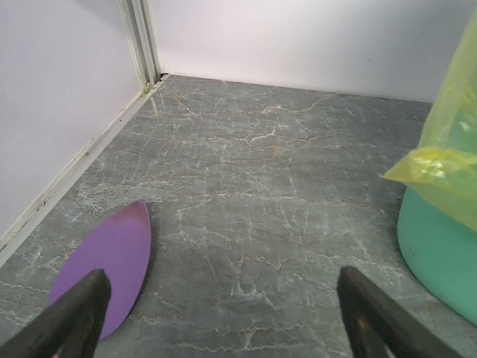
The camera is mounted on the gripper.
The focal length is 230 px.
In this image, the purple trowel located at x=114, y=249 sits on the gripper's left.
In the pointing direction, the distance still to close between the jaws and the purple trowel is 8.3 centimeters.
